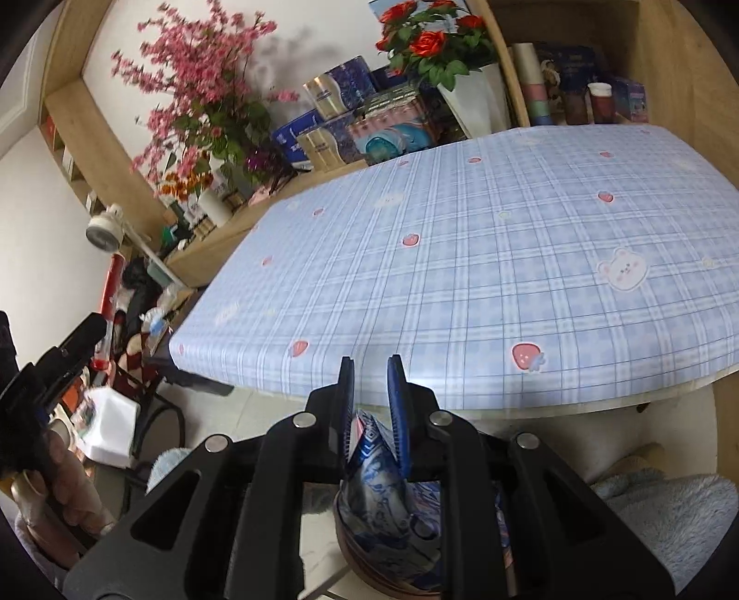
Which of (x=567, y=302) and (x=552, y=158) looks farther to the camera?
(x=552, y=158)

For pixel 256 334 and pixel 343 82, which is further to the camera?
pixel 343 82

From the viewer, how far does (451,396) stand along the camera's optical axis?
0.766 ft

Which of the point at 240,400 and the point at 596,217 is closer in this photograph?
the point at 596,217

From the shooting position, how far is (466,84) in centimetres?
47.9

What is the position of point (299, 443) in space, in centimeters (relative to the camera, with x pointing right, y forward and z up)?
(-1.9, 6.8, -4.0)

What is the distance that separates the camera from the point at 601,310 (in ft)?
0.653

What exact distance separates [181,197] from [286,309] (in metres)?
1.154

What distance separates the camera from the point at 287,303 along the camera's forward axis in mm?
428

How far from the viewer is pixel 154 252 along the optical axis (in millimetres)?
1493

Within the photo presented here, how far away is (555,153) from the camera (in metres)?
0.394

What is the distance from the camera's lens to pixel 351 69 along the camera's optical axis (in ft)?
2.166

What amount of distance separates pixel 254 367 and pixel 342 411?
330 millimetres

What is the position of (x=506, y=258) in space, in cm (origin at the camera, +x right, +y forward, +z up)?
(15.4, 29.3, 4.2)

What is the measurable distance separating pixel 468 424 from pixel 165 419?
5.652ft

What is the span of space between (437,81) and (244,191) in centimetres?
113.3

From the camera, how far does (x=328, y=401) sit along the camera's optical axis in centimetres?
8.9

